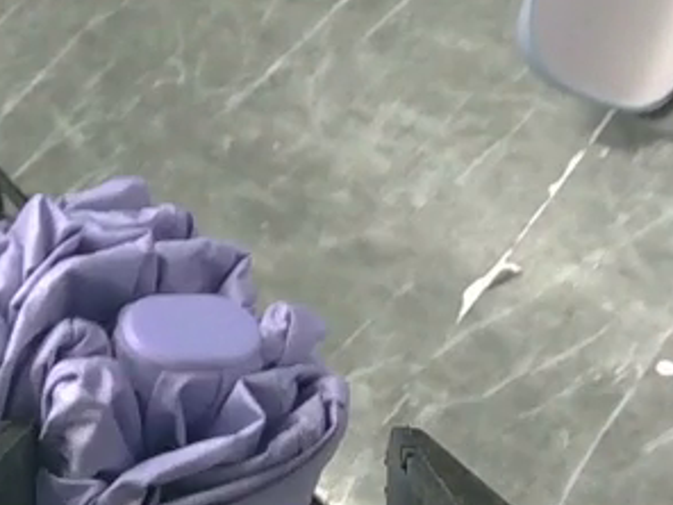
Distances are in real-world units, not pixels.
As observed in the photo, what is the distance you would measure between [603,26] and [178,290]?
0.984ft

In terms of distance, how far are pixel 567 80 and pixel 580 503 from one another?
6.45 inches

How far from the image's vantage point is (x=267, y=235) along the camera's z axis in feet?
1.665

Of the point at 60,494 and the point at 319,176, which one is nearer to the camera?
the point at 60,494

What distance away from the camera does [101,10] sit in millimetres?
646

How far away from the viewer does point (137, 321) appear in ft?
0.469

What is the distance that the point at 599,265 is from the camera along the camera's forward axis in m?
0.411

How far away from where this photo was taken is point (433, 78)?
0.486 metres

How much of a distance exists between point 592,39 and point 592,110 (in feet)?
0.126

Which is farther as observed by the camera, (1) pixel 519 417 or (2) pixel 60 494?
(1) pixel 519 417

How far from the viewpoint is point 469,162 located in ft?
1.508

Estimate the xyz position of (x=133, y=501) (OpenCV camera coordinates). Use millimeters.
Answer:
(-29, 36, 137)

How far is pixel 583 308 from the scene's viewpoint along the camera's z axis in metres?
0.408

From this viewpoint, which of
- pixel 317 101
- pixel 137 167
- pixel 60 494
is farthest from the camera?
pixel 137 167

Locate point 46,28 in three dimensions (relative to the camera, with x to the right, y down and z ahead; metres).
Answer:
(-0.201, -0.153, 0.672)

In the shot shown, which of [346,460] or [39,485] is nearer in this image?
[39,485]

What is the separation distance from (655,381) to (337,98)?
218mm

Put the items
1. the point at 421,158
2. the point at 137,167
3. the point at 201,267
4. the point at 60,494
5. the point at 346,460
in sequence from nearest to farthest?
the point at 60,494 < the point at 201,267 < the point at 346,460 < the point at 421,158 < the point at 137,167

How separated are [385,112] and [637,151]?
0.419 feet

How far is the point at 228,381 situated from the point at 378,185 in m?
0.343

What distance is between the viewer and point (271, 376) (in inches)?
5.86

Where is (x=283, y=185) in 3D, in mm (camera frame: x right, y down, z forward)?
(-29, -34, 514)

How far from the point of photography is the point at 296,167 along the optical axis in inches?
20.21
